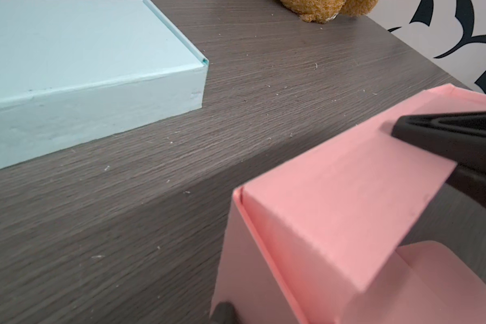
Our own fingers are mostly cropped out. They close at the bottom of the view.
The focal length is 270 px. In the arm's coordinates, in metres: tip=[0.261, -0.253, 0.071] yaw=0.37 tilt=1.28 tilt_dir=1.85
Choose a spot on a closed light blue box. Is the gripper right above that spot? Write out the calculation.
Closed light blue box: at (54, 69)
Going straight down, the gripper lands at: (261, 320)
Offset right in the picture ≈ -0.125 m
Offset up in the picture ≈ 0.121 m
Picture right, in the arm's axes = (cos(yaw), sin(yaw)) = (cos(0.37), sin(0.37)) = (0.932, 0.362)
Picture up, in the arm's axes = (-sin(yaw), cos(yaw)) = (-0.362, 0.932)
Move = offset right · picture right + offset up · picture up = -0.125 · (0.932, 0.362) + 0.121 · (-0.362, 0.932) = (-0.160, 0.068) m
Goal = tip + move = (0.261, -0.253) + (-0.160, 0.068) = (0.101, -0.185) m
Length of the move = √((-0.160)² + 0.068²) = 0.174 m
Lined up (within 0.02 m)? 0.174 ≥ 0.02, so no
